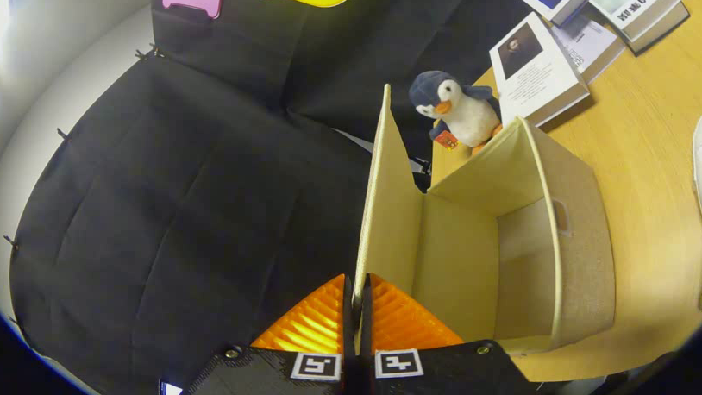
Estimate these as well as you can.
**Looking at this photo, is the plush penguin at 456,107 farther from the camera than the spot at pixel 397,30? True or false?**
false

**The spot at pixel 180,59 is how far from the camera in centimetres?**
about 90.5 centimetres

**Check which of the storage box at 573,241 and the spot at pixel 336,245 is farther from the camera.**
the spot at pixel 336,245

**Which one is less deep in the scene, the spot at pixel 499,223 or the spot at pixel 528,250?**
the spot at pixel 528,250

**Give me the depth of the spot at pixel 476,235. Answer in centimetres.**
about 40.0 centimetres

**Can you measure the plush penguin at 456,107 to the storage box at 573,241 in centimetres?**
about 40.5 centimetres

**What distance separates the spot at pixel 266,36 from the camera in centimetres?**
about 77.1 centimetres

